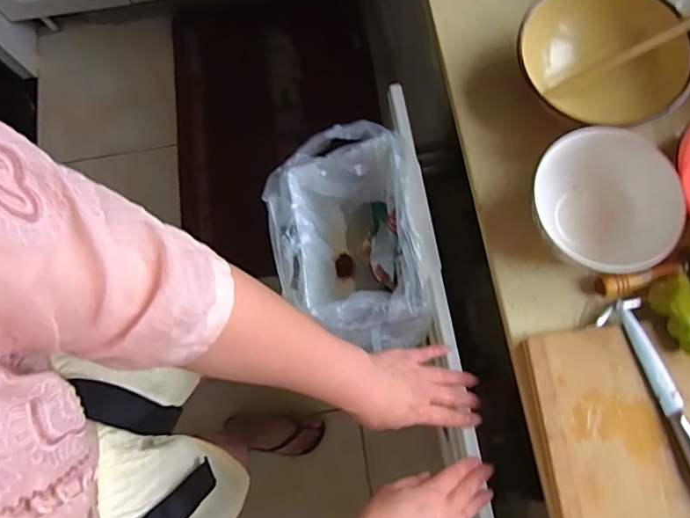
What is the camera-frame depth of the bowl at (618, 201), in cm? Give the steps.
Edges: (533, 201), (685, 201)
Real span across the line of sight ≈ 15.5 cm
Span in pixels = 685 - 533 = 152 px
Focal length ≈ 510 px
Depth = focal length × real span / span in pixels = 510 × 15.5 / 152 = 52.0 cm
